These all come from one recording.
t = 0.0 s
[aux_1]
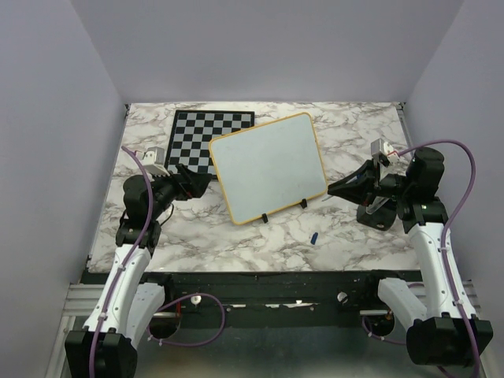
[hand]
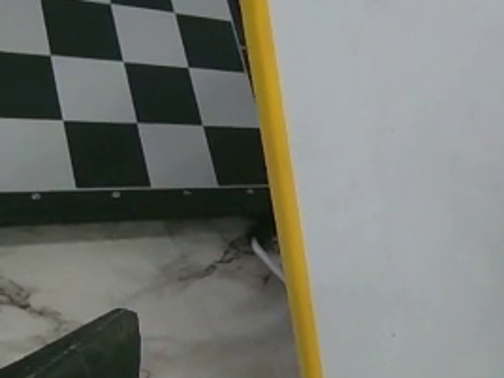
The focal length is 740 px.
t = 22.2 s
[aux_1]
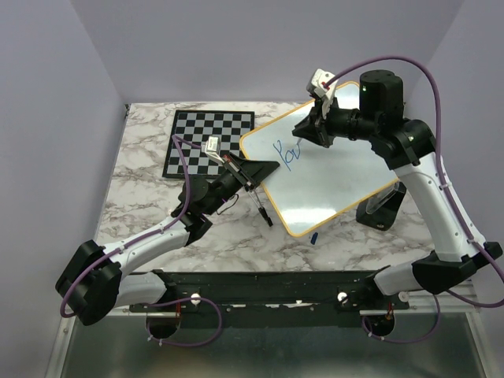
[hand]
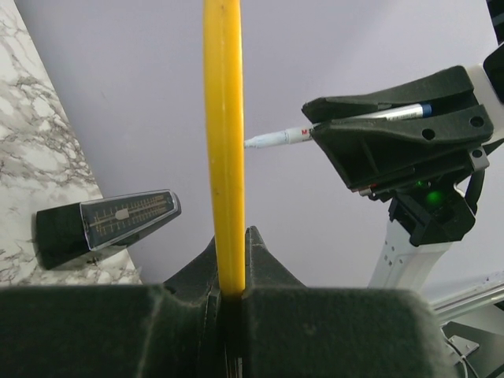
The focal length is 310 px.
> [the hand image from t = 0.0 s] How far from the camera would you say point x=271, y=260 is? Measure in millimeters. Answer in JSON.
{"result_mm": 406}
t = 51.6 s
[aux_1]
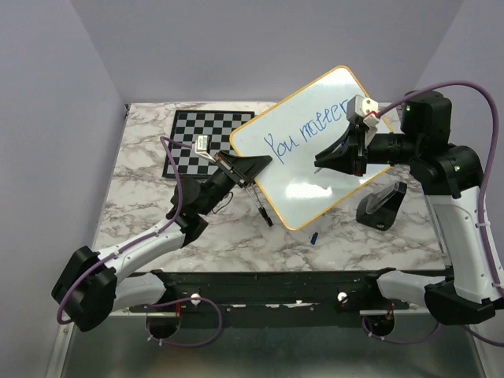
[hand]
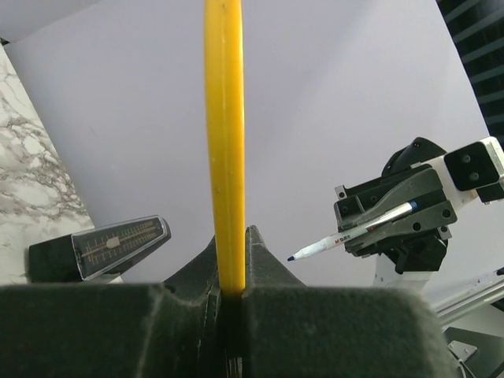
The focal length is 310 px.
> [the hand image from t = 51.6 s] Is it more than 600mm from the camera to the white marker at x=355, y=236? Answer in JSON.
{"result": false}
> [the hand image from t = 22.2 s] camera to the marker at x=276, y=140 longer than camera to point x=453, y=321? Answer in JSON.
{"result": false}
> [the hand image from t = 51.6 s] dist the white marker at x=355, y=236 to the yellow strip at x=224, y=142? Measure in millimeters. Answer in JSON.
{"result_mm": 220}
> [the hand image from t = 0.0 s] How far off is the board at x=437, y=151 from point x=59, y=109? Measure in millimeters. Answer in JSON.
{"result_mm": 181}
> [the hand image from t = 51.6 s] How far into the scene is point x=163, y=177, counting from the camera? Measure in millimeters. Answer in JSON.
{"result_mm": 750}
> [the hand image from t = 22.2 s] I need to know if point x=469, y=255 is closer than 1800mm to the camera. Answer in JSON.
{"result": true}
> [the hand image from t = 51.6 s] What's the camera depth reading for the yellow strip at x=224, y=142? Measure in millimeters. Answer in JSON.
{"result_mm": 64}
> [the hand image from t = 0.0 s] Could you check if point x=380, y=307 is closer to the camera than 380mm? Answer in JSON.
{"result": true}
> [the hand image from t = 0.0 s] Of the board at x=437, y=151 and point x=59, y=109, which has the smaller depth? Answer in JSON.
{"result": "board at x=437, y=151"}
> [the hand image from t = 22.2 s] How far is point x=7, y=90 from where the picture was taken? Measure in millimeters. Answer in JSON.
{"result_mm": 508}
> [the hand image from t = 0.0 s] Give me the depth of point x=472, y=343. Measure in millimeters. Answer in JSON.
{"result_mm": 350}
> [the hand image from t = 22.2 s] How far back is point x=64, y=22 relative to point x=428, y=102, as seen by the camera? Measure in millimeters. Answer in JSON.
{"result_mm": 477}
